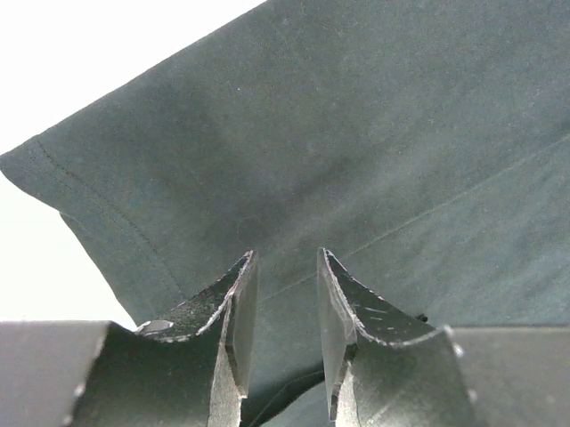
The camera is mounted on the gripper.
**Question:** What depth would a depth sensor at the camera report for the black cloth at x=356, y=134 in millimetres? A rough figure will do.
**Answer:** 171

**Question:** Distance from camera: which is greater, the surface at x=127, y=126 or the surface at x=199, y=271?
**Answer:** surface at x=199, y=271

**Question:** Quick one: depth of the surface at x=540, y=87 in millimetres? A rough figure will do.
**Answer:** 172

